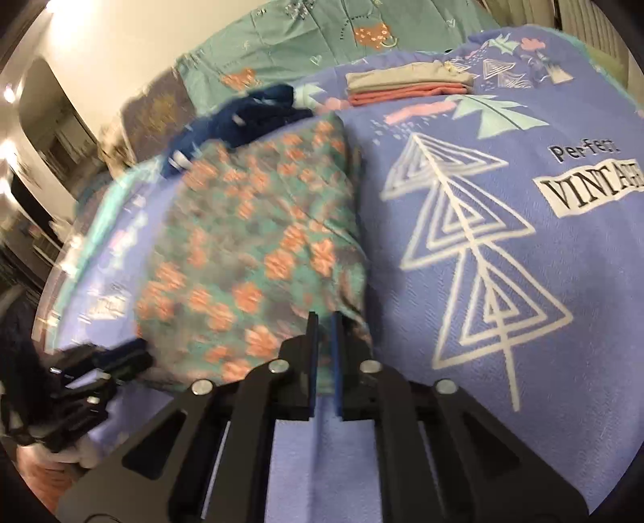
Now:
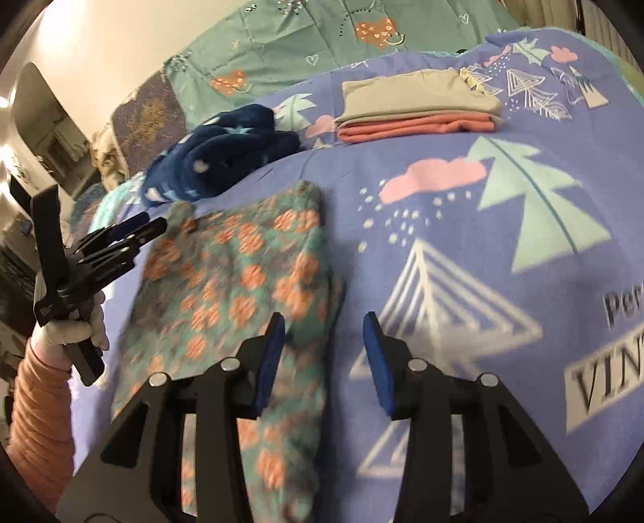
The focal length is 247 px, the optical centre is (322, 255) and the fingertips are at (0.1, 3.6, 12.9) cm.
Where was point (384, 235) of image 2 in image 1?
[390, 134]
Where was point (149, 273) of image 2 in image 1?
[188, 185]
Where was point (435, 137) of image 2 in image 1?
[422, 98]
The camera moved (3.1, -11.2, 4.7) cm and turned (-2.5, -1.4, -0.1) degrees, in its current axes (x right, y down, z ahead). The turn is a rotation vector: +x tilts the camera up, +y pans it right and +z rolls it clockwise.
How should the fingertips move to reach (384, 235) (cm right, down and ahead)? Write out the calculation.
Match in image 1: (390, 134)
Lens distortion: too large to triangulate
Depth: about 16.0 cm
Right of the camera = (x - centre x) * depth / focal length = (384 - 322) * 16.0 / 247 = 4.0 cm
Down from the camera = (y - centre y) * depth / focal length = (235 - 255) * 16.0 / 247 = -1.3 cm
Offset = (right, down, depth) - fingertips = (4.0, -1.3, 16.0) - (0.1, 3.6, 12.9) = (3.9, -4.9, 3.1) cm
Would closing now pinch that exact spot? no
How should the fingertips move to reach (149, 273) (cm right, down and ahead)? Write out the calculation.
Match in image 1: (188, 185)
Lens distortion: too large to triangulate
Depth: about 21.0 cm
Right of the camera: about -17.9 cm
Down from the camera: about 1.9 cm
Offset = (right, down, depth) - fingertips = (-17.9, 1.9, 21.0) - (0.1, 3.6, 12.9) = (-18.0, -1.7, 8.1) cm
Would closing now pinch that exact spot? no
